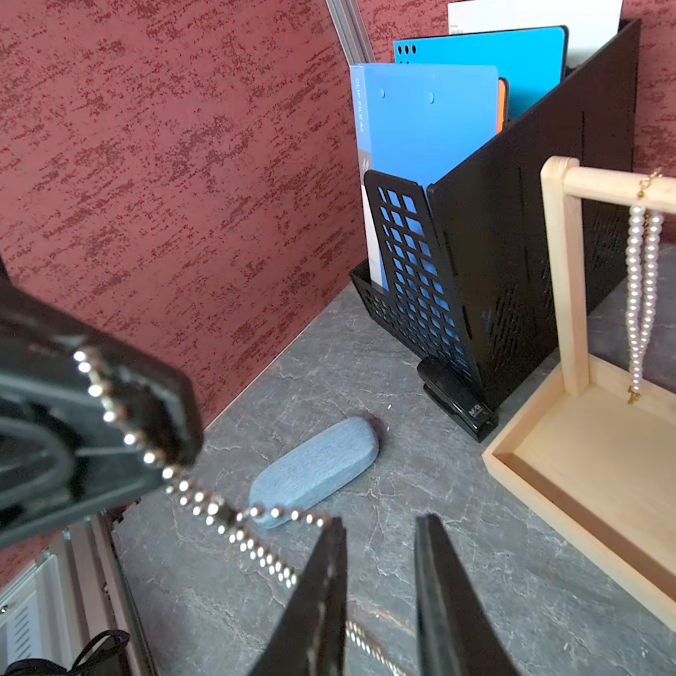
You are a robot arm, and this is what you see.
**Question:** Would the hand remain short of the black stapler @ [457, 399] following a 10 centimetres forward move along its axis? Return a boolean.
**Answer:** true

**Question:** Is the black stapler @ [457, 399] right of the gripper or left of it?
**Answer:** right

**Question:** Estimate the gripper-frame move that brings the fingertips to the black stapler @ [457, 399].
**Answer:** 8.2 centimetres right; 18.2 centimetres down; 28.4 centimetres forward

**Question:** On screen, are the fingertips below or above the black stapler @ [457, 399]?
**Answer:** below

